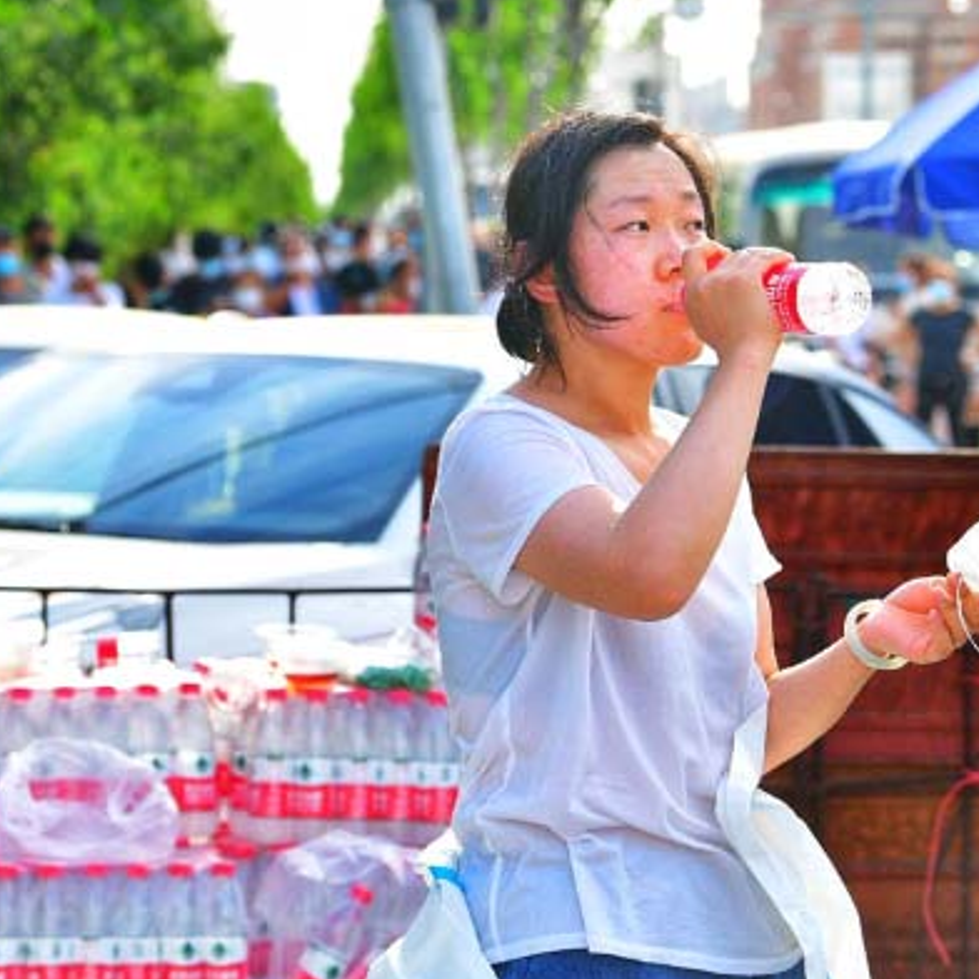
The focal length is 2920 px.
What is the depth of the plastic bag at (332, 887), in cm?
480.1
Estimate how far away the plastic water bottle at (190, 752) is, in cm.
496.5
